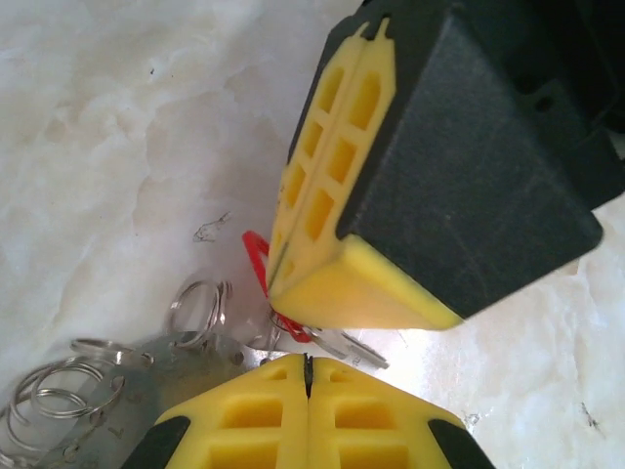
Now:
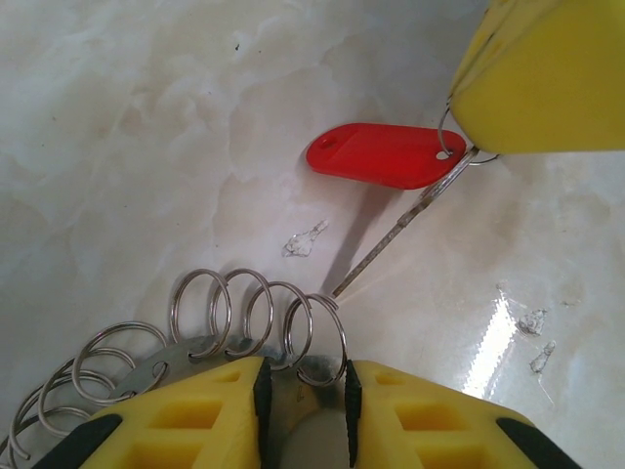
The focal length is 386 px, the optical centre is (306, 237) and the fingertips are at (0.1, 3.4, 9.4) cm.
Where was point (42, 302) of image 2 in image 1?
out of view
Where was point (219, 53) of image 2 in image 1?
[136, 75]
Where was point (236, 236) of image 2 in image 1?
[153, 227]
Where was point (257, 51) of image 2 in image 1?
[170, 75]
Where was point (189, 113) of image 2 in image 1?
[110, 125]
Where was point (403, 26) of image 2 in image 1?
[293, 61]
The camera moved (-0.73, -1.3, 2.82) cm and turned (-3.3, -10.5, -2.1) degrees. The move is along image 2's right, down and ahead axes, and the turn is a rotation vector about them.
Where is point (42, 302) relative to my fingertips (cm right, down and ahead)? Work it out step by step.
Match in image 1: out of view, so can't triangulate
Estimated depth ≈ 10.5 cm
Right of the camera = (x − centre x) × depth / focal length = (42 − 306) × 10.5 / 386 = -7.2 cm
Down from the camera = (y − centre y) × depth / focal length = (302 − 237) × 10.5 / 386 = 1.8 cm
Offset = (right, down, depth) − fingertips = (-7.2, 1.8, 10.5) − (0.1, 3.4, 9.4) = (-7.3, -1.6, 1.1) cm
Between the fingers? no
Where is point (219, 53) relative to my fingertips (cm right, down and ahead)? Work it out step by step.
Match in image 1: (136, 75)
Lens distortion: small
Corrected for the turn = (136, 75) rotated by (3.3, 10.5, 2.1) degrees = (218, 54)
Parallax in x = 218 − 219 = -1 px, too small to triangulate
Estimated depth ≈ 13.1 cm
Right of the camera = (x − centre x) × depth / focal length = (219 − 306) × 13.1 / 386 = -3.0 cm
Down from the camera = (y − centre y) × depth / focal length = (53 − 237) × 13.1 / 386 = -6.2 cm
Offset = (right, down, depth) − fingertips = (-3.0, -6.2, 13.1) − (0.1, 3.4, 9.4) = (-3.1, -9.6, 3.7) cm
Between the fingers? no
